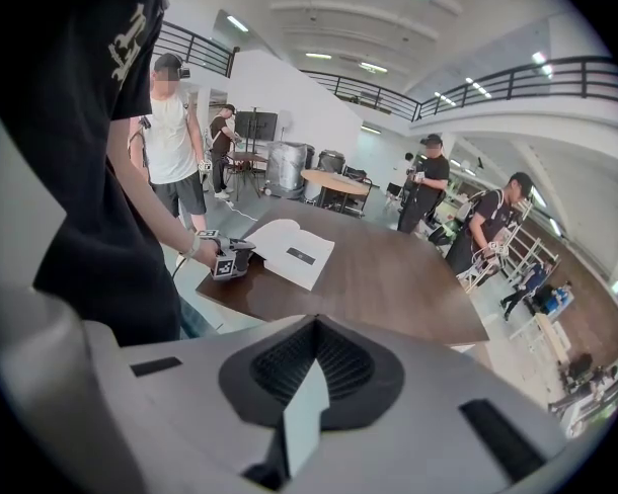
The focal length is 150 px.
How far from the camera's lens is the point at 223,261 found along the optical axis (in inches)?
14.15

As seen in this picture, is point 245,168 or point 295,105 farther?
point 245,168

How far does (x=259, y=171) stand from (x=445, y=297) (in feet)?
16.18

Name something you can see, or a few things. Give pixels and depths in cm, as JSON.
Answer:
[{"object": "book", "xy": [290, 253], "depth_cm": 55.7}]

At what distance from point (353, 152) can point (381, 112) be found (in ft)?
7.17

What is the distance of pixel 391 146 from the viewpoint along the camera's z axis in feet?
15.93

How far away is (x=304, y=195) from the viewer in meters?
2.95

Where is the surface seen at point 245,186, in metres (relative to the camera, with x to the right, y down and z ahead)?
(-1.426, -1.340, 3.154)

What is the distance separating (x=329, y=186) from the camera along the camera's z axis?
5.585 feet

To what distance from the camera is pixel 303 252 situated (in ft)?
1.90

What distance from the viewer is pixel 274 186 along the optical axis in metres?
2.87

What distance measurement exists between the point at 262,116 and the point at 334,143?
6.544ft

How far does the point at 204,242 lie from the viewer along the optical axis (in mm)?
349

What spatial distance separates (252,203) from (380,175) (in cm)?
542.6

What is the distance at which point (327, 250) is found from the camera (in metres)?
0.62

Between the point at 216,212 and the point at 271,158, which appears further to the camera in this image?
the point at 271,158

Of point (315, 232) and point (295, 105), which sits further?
point (295, 105)

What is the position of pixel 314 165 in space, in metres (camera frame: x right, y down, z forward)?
(0.133, -2.119, 3.667)
